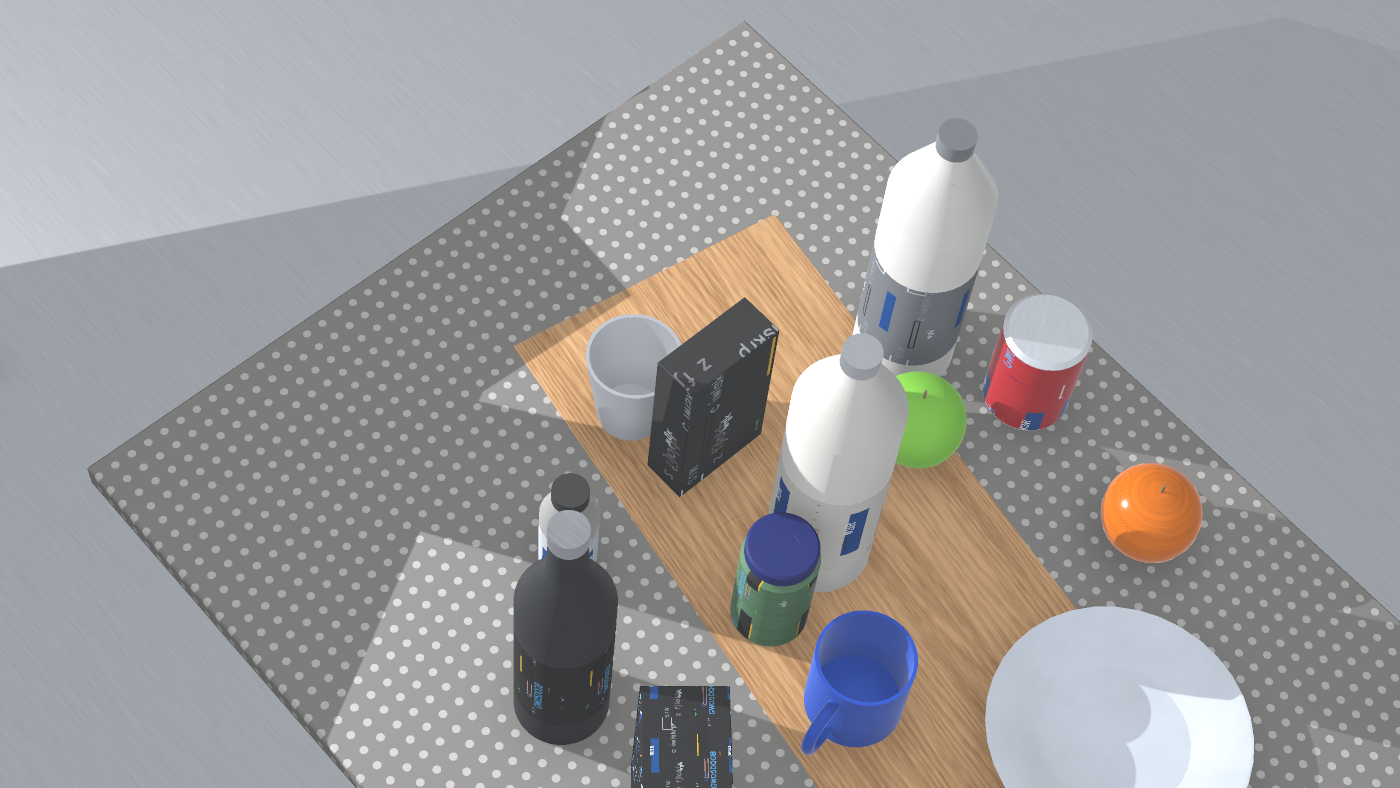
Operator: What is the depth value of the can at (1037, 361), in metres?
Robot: 2.02
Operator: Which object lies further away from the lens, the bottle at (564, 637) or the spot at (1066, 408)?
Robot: spot at (1066, 408)
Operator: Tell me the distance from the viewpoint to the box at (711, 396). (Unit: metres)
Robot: 1.95
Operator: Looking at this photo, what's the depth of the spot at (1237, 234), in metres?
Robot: 3.25
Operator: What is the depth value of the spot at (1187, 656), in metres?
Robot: 2.00
